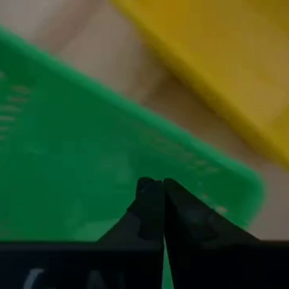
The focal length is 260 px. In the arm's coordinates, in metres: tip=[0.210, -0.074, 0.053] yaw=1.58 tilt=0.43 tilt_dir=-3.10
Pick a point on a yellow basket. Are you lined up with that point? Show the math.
Yellow basket: pixel (267, 73)
Spot straight below the gripper: (158, 183)
Offset right in the picture ≈ 0.072 m
Offset up in the picture ≈ 0.071 m
Picture right, in the arm's axes = (cos(yaw), sin(yaw)) = (cos(1.58), sin(1.58)) = (-0.009, 1.000)
Picture up, in the arm's axes = (-sin(yaw), cos(yaw)) = (-1.000, -0.009)
Move = offset right * picture right + offset up * picture up = 0.072 * (-0.009, 1.000) + 0.071 * (-1.000, -0.009) = (-0.072, 0.071) m
New position = tip + move = (0.210, -0.074) + (-0.072, 0.071) = (0.138, -0.003) m
Length of the move = sqrt((-0.072)^2 + 0.071^2) = 0.101 m
Lined up (within 0.02 m)? 0.101 >= 0.02, so no
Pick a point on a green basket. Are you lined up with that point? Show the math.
Green basket: pixel (43, 169)
Spot straight below the gripper: (158, 183)
Offset right in the picture ≈ -0.079 m
Offset up in the picture ≈ 0.010 m
Picture right, in the arm's axes = (cos(yaw), sin(yaw)) = (cos(1.58), sin(1.58)) = (-0.009, 1.000)
Picture up, in the arm's axes = (-sin(yaw), cos(yaw)) = (-1.000, -0.009)
Move = offset right * picture right + offset up * picture up = -0.079 * (-0.009, 1.000) + 0.010 * (-1.000, -0.009) = (-0.009, -0.079) m
New position = tip + move = (0.210, -0.074) + (-0.009, -0.079) = (0.201, -0.153) m
Length of the move = sqrt((-0.009)^2 + (-0.079)^2) = 0.080 m
Lined up (within 0.02 m)? 0.080 >= 0.02, so no
